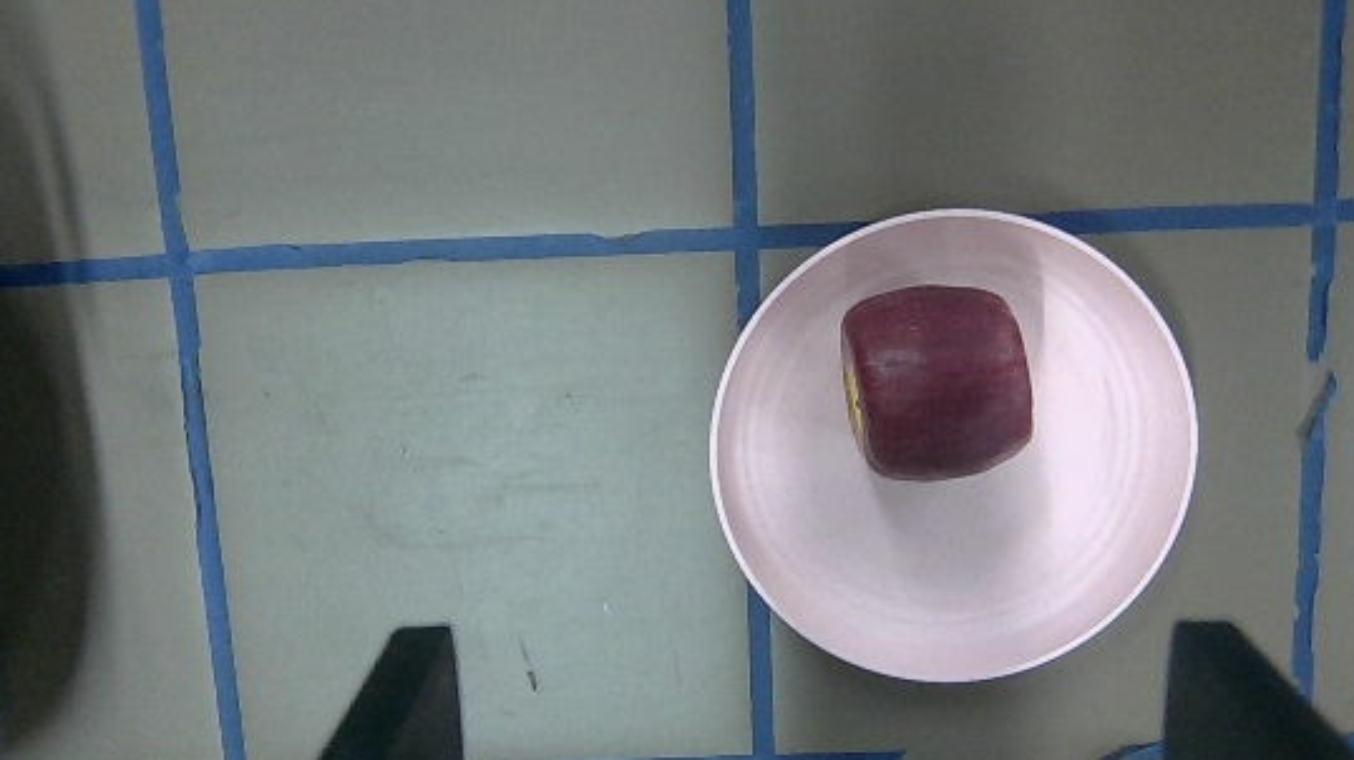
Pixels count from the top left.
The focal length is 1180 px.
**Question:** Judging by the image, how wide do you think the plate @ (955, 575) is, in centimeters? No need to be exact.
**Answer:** Approximately 19 centimeters.

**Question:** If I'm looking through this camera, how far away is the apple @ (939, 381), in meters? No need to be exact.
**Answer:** Estimated at 0.40 meters.

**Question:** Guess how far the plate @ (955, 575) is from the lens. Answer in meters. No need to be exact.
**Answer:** Depth: 0.50 meters.

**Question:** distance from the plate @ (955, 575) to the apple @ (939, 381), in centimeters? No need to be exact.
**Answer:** 13 centimeters

